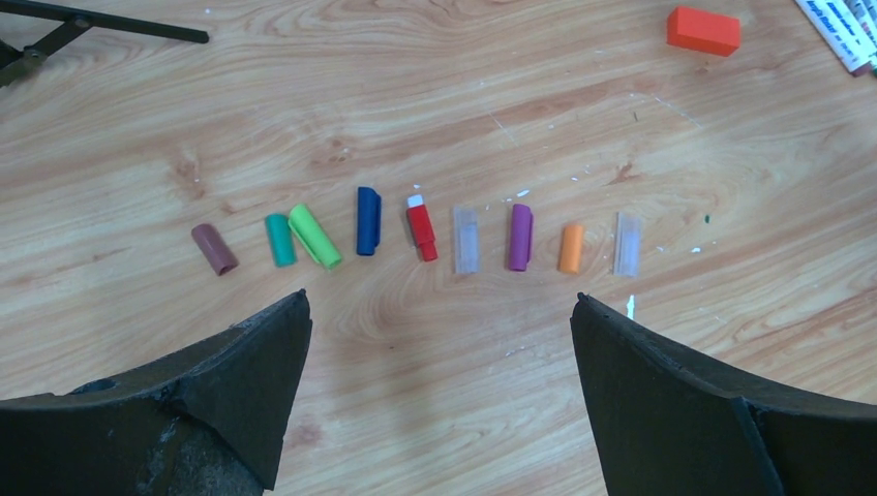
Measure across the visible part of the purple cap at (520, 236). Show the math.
True span ≈ 4.2 cm
Endpoints: (518, 271), (523, 205)
Span in the image = sqrt((523 - 518)^2 + (271 - 205)^2) = 66 px
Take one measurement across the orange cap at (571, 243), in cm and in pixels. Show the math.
True span ≈ 3.2 cm
Endpoints: (568, 273), (574, 224)
Span in the image = sqrt((574 - 568)^2 + (273 - 224)^2) = 49 px
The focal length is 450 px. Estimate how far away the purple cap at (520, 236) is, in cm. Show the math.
Distance from the camera = focal length * true span / span in the image = 450 * 4.2 / 66 = 28.6 cm
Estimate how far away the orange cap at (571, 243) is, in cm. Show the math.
Distance from the camera = focal length * true span / span in the image = 450 * 3.2 / 49 = 29.4 cm
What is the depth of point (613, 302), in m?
0.29
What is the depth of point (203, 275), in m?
0.26
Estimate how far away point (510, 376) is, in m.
0.27
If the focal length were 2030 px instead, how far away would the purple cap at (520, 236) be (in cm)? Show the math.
Distance from the camera = focal length * true span / span in the image = 2030 * 4.2 / 66 = 129.2 cm
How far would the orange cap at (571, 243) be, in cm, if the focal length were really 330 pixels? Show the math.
Distance from the camera = focal length * true span / span in the image = 330 * 3.2 / 49 = 21.6 cm
